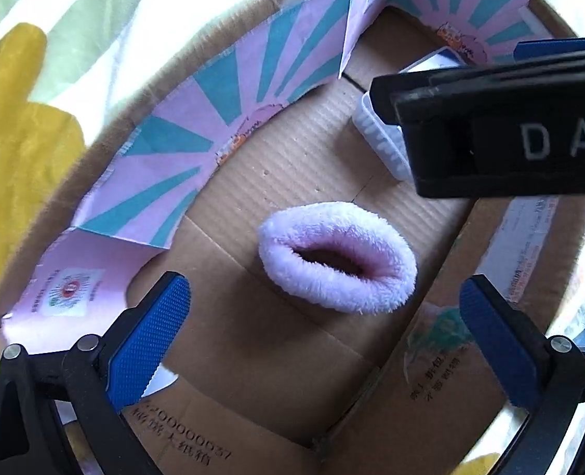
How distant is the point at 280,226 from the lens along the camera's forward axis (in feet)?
0.468

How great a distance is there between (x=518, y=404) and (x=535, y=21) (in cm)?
21.0

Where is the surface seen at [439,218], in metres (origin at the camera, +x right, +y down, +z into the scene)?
(0.097, -0.011, 0.196)

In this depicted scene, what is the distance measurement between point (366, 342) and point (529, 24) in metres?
0.231

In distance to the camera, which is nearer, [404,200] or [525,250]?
[525,250]

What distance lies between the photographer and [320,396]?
0.594 feet

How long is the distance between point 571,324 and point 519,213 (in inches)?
7.24

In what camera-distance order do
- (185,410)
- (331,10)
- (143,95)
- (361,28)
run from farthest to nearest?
(361,28) > (185,410) > (331,10) > (143,95)

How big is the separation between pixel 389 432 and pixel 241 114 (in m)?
0.173

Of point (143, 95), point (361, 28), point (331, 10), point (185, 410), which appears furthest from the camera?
point (361, 28)

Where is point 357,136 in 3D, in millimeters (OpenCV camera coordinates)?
(41, -63, 193)

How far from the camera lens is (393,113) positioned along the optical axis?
10.3 centimetres

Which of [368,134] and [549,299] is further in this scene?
[368,134]

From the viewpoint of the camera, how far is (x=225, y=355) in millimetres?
176

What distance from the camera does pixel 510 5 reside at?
0.125 m

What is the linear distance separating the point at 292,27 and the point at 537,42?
0.131 metres

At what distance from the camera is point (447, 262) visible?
17.4cm

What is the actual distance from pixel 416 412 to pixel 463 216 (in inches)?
5.28

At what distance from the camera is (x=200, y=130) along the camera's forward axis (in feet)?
0.418

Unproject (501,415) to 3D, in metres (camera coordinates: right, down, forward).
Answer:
(0.076, 0.073, 0.090)

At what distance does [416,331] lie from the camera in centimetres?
16.3

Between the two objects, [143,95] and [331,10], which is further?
[331,10]

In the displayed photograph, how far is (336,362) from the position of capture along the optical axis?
0.184 m
